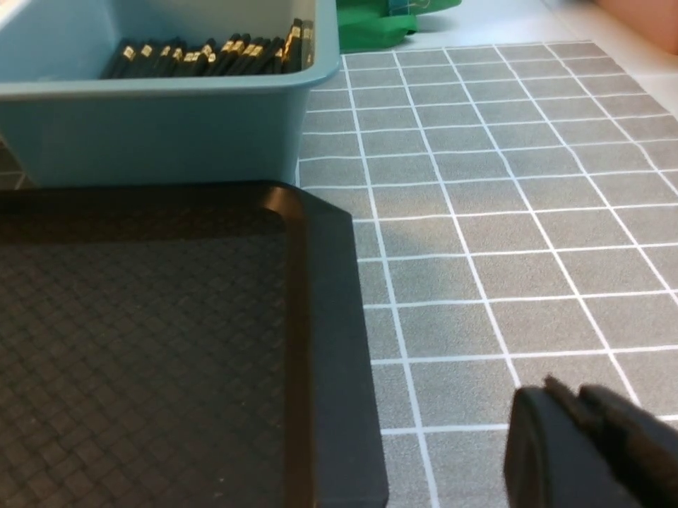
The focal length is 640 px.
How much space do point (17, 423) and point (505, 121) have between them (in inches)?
14.77

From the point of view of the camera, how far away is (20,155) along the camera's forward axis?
14.92 inches

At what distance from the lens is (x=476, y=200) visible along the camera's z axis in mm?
397

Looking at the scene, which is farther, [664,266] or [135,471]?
[664,266]

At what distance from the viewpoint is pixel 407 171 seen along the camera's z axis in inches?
16.74

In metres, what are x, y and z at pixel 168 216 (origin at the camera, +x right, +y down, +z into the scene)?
(-0.102, -0.022, 0.382)

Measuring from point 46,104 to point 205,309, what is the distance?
0.482ft

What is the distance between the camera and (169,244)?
0.360m

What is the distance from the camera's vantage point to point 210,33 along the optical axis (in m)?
0.581

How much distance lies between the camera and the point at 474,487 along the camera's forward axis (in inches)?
9.58

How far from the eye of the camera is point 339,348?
10.14 inches

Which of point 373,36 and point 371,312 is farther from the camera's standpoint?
point 373,36

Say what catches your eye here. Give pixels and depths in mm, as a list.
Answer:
- bench (532, 212): 385 mm
- black tray (328, 318): 271 mm

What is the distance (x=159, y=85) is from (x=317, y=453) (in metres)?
0.221

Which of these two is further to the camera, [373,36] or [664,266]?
[373,36]

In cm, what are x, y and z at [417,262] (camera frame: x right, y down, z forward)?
(4.3, 0.4, 35.0)

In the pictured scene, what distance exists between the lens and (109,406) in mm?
272

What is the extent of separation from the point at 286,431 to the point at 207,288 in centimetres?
10.0
